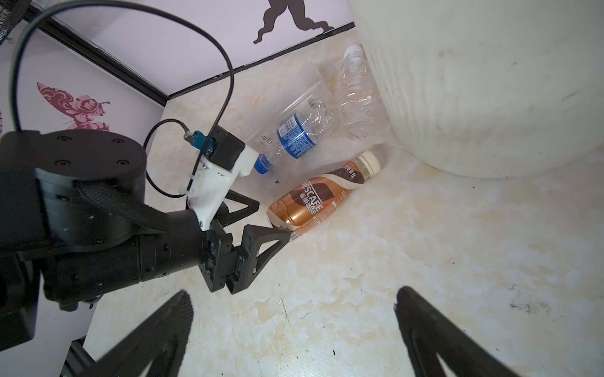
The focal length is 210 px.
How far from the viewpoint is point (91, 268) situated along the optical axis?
160 mm

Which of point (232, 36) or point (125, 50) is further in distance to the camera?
point (125, 50)

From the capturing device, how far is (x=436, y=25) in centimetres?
10.0

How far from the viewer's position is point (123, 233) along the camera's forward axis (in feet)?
0.520

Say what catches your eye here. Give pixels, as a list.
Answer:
- white-capped clear bottle [356,97]

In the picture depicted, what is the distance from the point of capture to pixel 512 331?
0.194 meters

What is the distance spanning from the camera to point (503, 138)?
154 millimetres

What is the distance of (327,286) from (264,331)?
11.8 centimetres

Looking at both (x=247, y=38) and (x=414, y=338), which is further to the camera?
(x=247, y=38)

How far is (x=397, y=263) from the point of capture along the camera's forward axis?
25.5cm

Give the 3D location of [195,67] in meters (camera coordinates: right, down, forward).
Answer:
(-0.293, -0.313, 0.634)

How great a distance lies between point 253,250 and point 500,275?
0.246 m

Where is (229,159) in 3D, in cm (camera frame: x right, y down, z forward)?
(-6.1, -1.8, 20.3)

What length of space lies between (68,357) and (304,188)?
2.606ft

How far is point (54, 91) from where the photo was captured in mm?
560

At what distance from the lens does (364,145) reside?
1.056 feet

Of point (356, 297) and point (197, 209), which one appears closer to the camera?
point (197, 209)

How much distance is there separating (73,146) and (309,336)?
30.6 centimetres
